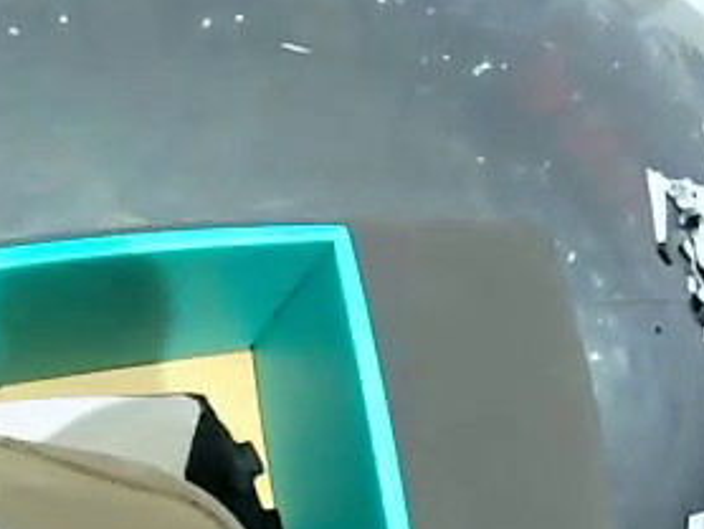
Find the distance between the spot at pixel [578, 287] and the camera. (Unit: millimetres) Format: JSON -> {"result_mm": 1584}
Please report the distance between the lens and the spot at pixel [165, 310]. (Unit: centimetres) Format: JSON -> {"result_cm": 21.3}
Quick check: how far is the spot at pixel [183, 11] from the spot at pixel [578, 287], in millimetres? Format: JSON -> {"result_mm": 1453}
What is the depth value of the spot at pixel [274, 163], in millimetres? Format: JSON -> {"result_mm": 1333}
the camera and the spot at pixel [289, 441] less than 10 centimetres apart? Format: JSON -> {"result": false}
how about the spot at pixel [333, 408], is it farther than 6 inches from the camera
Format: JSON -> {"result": true}
